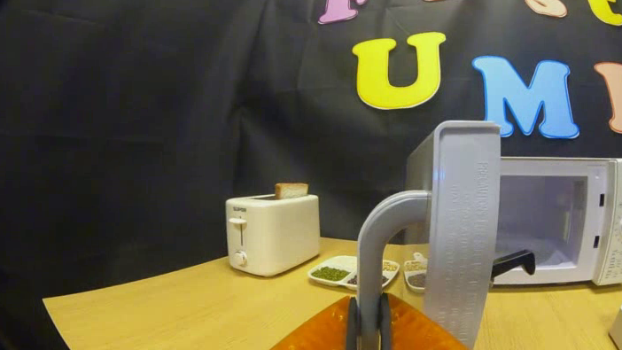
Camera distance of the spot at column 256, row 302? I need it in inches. 16.0 in.
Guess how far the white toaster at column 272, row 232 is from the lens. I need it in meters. 0.531 m.
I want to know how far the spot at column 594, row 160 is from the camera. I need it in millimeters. 267 mm.
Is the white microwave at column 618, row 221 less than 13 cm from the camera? No.
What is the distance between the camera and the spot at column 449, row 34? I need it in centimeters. 78.1 cm.
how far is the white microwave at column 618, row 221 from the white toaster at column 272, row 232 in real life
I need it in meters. 0.585 m.
